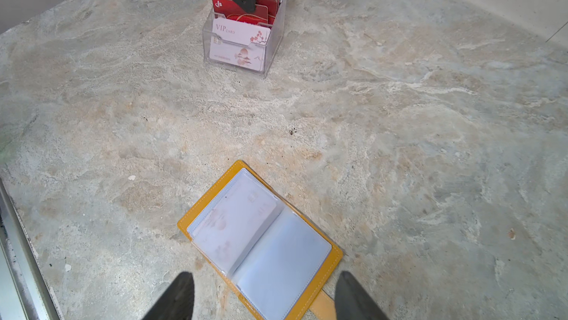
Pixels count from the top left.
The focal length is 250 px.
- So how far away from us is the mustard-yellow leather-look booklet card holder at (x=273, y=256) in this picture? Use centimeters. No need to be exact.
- Close to 27cm.
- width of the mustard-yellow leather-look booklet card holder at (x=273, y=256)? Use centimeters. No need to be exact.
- Something like 11cm.
